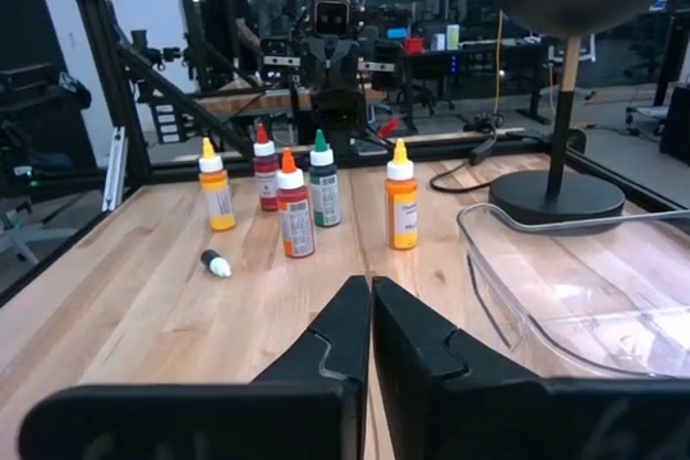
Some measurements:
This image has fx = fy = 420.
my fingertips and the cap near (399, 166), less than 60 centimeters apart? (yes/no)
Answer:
Yes.
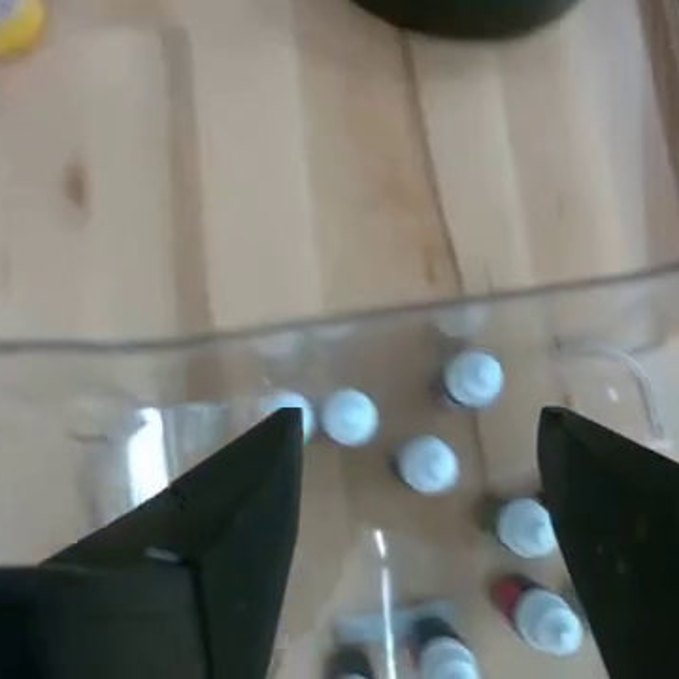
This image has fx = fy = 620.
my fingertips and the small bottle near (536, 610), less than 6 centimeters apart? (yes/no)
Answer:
No.
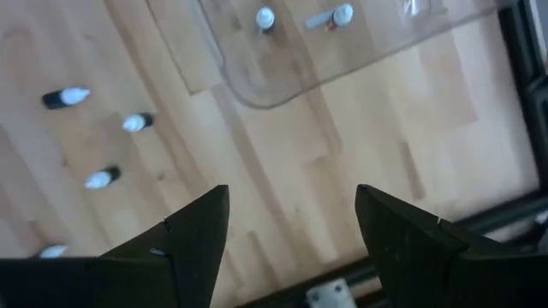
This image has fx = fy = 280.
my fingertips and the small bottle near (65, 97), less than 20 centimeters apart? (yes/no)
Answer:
No.
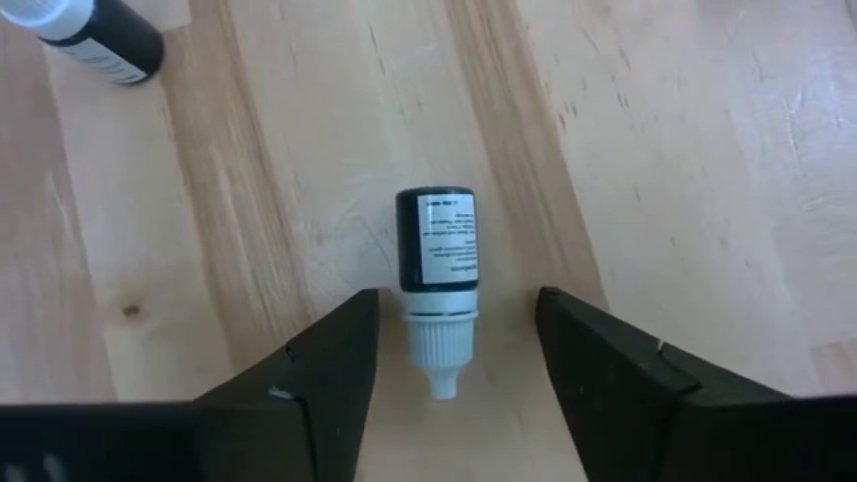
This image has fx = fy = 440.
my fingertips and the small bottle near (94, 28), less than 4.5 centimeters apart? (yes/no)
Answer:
No.
